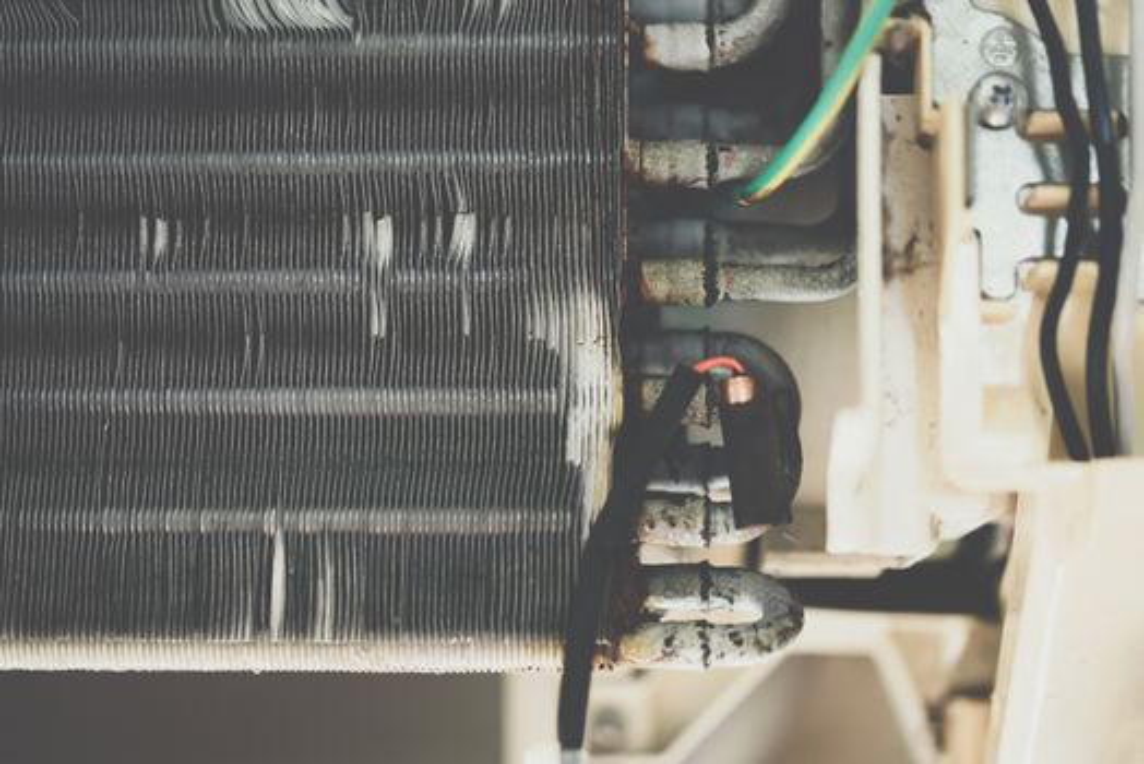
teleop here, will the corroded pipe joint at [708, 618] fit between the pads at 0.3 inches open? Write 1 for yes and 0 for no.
0
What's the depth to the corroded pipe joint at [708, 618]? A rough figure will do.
16 inches
